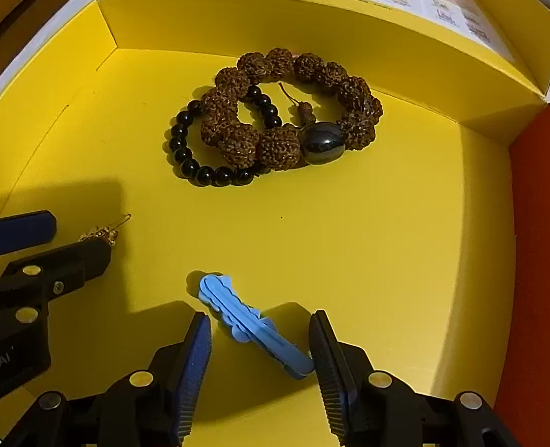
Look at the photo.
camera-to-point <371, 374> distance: 2.8 inches
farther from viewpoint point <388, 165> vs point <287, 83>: point <287, 83>
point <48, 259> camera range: 3.8 inches
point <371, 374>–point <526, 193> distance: 6.2 inches
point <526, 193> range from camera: 5.7 inches
